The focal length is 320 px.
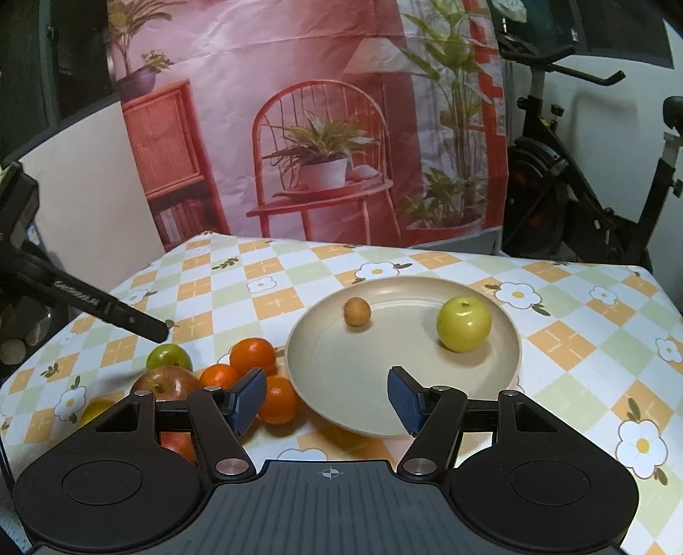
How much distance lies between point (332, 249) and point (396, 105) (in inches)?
25.60

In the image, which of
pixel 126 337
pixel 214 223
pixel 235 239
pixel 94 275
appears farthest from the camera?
pixel 94 275

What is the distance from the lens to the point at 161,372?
21.7 cm

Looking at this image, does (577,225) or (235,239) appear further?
(577,225)

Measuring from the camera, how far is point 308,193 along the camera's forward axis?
91.6 cm

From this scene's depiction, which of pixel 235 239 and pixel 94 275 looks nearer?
pixel 235 239

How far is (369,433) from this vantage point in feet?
0.607

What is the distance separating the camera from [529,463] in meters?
0.051

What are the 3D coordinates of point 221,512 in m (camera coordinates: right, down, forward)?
(-0.018, 0.037, 0.044)

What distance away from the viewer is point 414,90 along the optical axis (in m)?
0.818

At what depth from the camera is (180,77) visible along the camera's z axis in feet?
2.103

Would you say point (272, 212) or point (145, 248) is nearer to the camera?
point (272, 212)

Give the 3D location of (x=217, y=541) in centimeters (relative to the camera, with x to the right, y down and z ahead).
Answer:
(-1.7, 3.8, 3.7)

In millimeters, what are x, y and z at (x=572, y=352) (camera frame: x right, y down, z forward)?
(226, 50, 226)

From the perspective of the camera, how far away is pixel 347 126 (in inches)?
32.98

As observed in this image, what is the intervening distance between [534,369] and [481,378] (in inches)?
2.07

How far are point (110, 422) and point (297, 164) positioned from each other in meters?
0.902

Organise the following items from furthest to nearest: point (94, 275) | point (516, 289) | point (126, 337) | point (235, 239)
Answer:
1. point (94, 275)
2. point (235, 239)
3. point (126, 337)
4. point (516, 289)

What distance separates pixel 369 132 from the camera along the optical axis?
33.99 inches

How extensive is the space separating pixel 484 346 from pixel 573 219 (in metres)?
1.057

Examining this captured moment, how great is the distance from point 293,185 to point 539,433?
92.1cm

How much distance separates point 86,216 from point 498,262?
1.372 metres

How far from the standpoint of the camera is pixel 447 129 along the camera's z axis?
90.7 centimetres
